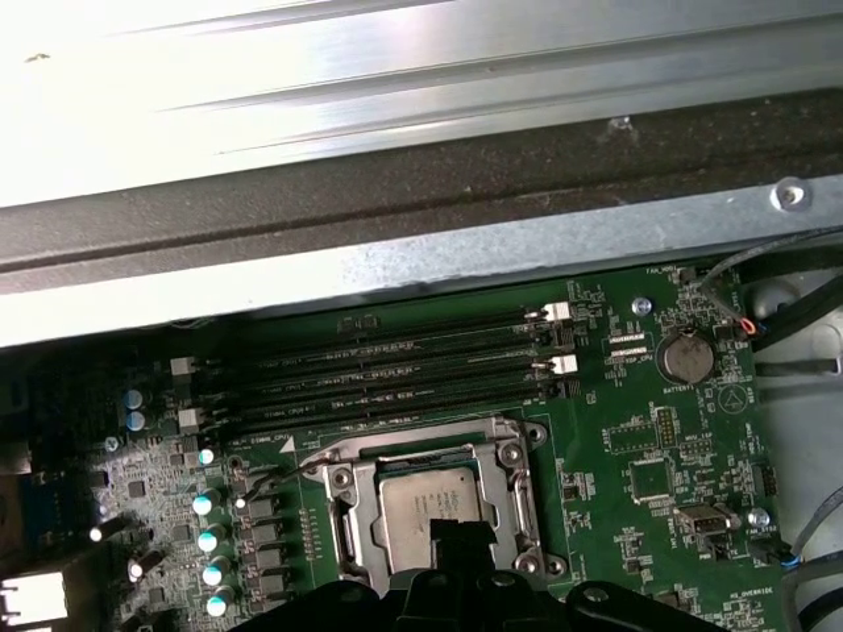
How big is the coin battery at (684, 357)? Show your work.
Physical size ≈ 2.3 cm
Edges: (656, 357), (714, 357)
Size in the image = 714 - 656 = 58 px
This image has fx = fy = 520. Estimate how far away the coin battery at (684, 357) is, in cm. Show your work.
Distance from the camera = focal length · physical size / size in the image = 520 · 2.3 / 58 = 20.6 cm
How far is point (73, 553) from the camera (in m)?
0.203
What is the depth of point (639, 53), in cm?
23.3
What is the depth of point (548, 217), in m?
0.070
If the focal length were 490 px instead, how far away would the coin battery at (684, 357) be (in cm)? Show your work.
Distance from the camera = focal length · physical size / size in the image = 490 · 2.3 / 58 = 19.4 cm
